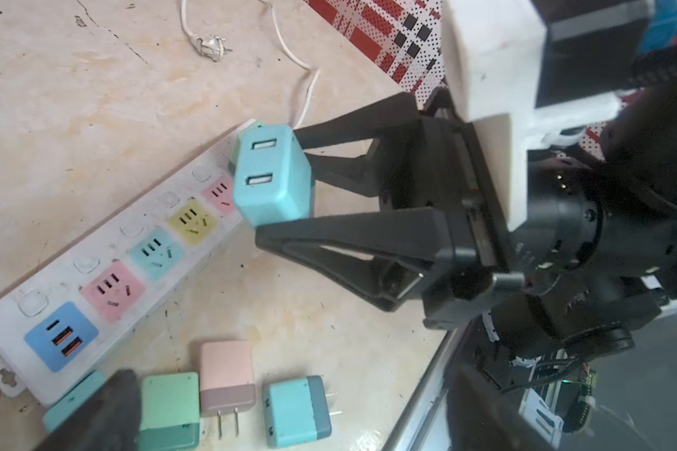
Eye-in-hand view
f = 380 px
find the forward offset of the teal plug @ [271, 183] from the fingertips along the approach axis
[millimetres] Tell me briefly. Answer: 77 millimeters more.
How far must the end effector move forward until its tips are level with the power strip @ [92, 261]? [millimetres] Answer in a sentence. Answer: The power strip @ [92, 261] is 174 millimeters ahead.
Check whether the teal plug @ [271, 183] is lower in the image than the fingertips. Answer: No.
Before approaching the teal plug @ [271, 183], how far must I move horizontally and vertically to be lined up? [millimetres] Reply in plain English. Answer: Needs 8 millimeters left and 14 millimeters up to point at the teal plug @ [271, 183].
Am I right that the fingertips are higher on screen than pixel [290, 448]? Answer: Yes.
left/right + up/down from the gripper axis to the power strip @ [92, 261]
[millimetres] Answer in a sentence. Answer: To center the power strip @ [92, 261] on the tool axis, the gripper moves 156 millimeters left and 103 millimeters down.
